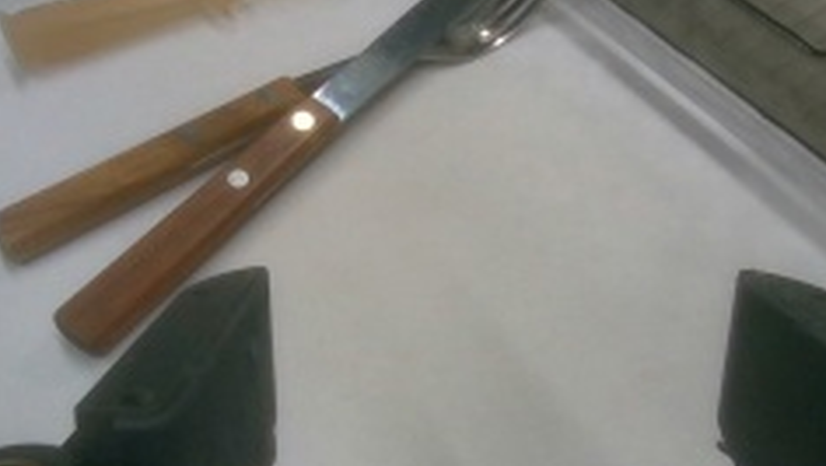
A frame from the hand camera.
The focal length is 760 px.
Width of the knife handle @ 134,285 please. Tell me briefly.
The span of the knife handle @ 134,285 from edge to edge is 15 millimetres.
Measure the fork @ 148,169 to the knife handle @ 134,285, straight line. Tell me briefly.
A string stretched from the fork @ 148,169 to the knife handle @ 134,285 would measure 41 millimetres.
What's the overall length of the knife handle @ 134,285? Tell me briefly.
Measured end to end, the knife handle @ 134,285 is approximately 98 millimetres.
